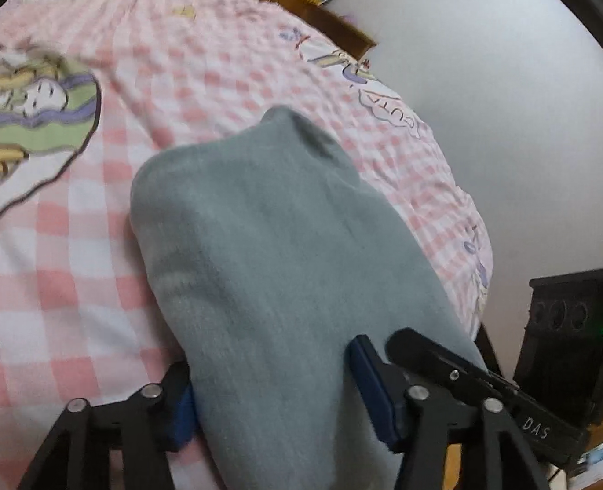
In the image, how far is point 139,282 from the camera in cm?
9.9

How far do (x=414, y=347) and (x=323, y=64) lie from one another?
1.760 ft

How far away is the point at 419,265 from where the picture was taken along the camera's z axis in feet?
0.51

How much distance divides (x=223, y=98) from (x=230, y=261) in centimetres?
19.4

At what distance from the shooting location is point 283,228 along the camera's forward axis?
11.8cm

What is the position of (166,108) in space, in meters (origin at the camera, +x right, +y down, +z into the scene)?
(-0.099, -0.105, 0.166)

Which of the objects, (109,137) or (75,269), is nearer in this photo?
(75,269)

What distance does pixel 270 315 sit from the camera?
0.306 feet

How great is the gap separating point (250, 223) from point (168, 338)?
0.06 meters

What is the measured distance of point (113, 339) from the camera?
76 millimetres

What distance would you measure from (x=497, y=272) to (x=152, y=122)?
182.1cm

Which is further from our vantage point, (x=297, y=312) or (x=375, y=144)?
(x=375, y=144)

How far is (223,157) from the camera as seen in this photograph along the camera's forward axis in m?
0.12

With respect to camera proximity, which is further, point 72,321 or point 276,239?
point 276,239

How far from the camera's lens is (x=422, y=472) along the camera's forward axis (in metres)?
0.04

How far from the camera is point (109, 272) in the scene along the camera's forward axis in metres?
0.09

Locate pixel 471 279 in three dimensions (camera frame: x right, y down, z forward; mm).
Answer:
(235, 42, 316)

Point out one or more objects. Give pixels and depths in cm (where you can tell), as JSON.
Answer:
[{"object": "white wall", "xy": [514, 100]}, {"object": "bed", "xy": [52, 312], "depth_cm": 6.4}, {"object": "pants", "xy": [268, 276], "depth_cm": 10.2}]
